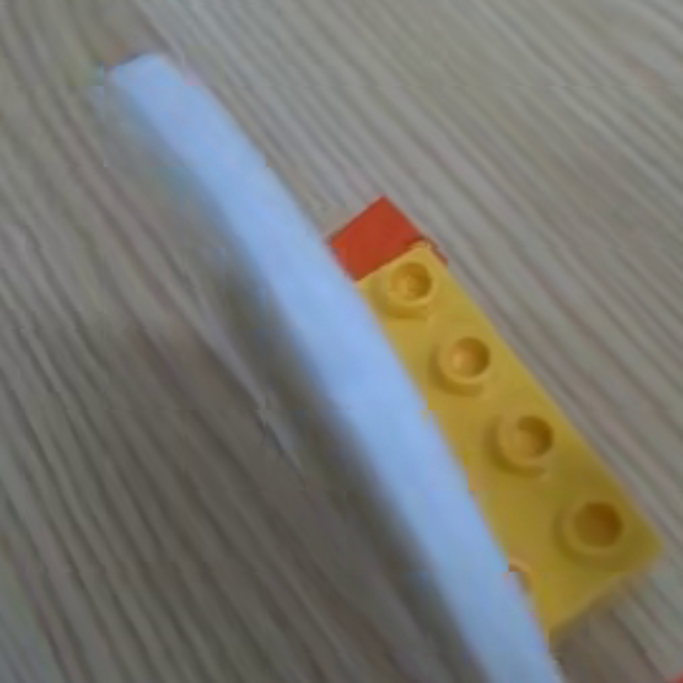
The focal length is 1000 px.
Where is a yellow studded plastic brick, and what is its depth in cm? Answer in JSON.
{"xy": [570, 532], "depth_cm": 13.9}
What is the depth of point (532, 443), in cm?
14.7
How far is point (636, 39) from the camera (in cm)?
20.3
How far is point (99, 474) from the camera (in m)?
0.174
